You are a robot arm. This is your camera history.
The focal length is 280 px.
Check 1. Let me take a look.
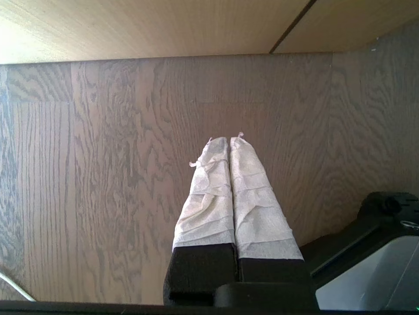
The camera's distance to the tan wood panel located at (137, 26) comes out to 36 cm.
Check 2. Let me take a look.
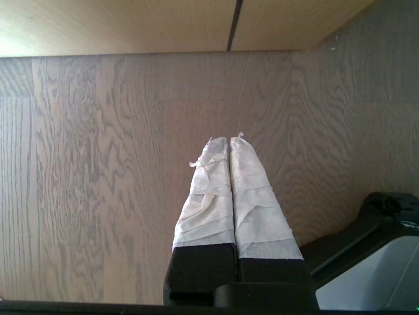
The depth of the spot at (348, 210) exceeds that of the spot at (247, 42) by 11 cm.
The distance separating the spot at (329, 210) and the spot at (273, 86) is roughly 27 cm.
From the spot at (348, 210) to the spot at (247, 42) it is 39 cm.
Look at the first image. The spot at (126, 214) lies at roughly 58 cm from the camera.
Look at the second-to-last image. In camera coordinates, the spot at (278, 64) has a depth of 55 cm.
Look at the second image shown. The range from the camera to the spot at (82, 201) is 57 cm.
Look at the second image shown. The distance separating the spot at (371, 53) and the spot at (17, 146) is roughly 72 cm.
